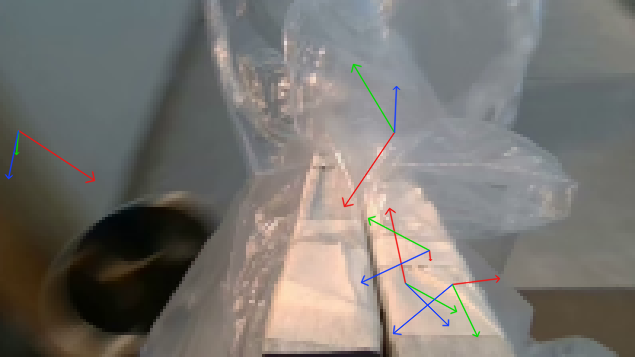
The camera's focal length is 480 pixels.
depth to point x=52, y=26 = 710 millimetres.
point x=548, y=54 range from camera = 1333 millimetres.
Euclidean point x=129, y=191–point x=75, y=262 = 451 millimetres.
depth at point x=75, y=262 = 569 millimetres.
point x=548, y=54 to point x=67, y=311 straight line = 1313 millimetres.
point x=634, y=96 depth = 1199 millimetres.
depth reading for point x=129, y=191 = 1002 millimetres.
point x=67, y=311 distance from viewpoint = 535 millimetres.
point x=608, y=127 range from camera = 1124 millimetres.
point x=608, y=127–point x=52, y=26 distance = 1157 millimetres.
